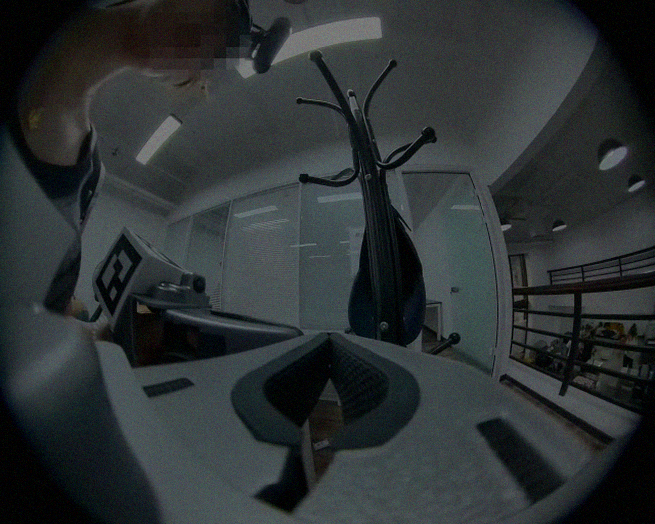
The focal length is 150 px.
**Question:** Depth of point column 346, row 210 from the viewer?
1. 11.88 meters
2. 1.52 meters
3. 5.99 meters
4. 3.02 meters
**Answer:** 2. 1.52 meters

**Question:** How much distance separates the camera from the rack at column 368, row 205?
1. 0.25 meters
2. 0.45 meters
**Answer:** 1. 0.25 meters

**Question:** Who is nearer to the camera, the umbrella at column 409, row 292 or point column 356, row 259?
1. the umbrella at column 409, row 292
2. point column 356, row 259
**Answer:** 1. the umbrella at column 409, row 292

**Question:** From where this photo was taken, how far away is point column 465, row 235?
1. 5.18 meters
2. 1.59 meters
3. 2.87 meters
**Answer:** 2. 1.59 meters

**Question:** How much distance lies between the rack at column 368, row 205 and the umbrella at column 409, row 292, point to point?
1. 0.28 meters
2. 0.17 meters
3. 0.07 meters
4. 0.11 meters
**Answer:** 2. 0.17 meters

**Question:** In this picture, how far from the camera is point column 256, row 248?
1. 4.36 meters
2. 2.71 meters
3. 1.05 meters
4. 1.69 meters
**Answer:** 4. 1.69 meters

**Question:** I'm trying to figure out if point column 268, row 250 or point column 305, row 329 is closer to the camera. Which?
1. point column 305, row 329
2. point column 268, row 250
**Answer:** 1. point column 305, row 329

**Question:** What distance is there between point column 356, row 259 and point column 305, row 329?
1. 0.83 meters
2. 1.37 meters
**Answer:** 1. 0.83 meters

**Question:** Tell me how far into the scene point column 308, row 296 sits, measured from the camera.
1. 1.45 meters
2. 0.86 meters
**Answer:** 1. 1.45 meters

